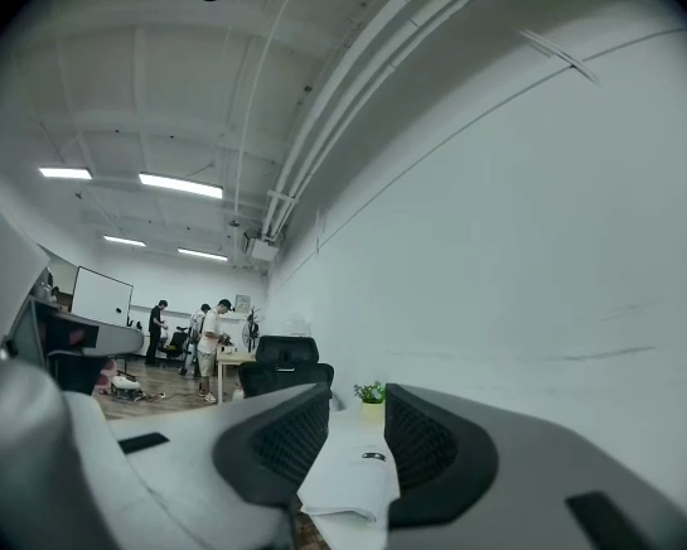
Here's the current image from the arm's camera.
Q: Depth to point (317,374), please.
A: It's 1.0 m away.
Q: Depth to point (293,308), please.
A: It's 2.9 m away.
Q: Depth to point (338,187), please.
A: It's 2.2 m away.
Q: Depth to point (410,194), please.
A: It's 1.1 m away.
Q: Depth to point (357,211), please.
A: It's 1.6 m away.
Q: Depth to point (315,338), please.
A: It's 1.9 m away.
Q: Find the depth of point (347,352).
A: It's roughly 1.3 m from the lens.
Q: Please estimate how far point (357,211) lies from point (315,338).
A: They're about 1.3 m apart.
